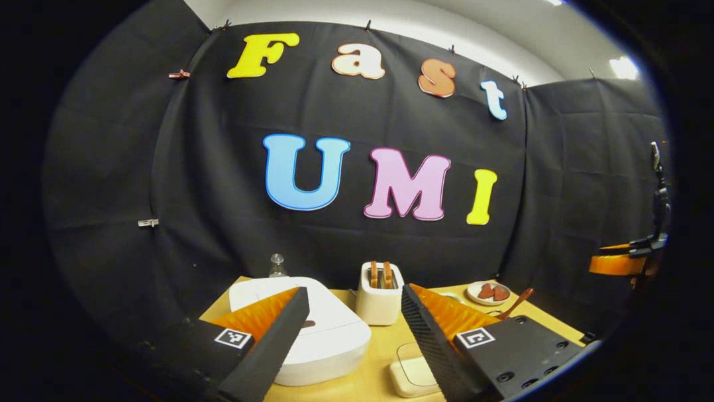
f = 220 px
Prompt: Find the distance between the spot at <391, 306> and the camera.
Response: 20.0 in

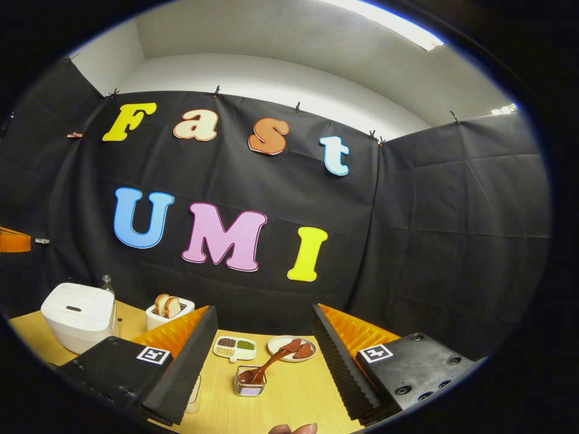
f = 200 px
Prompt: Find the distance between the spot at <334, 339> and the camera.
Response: 3.5 in

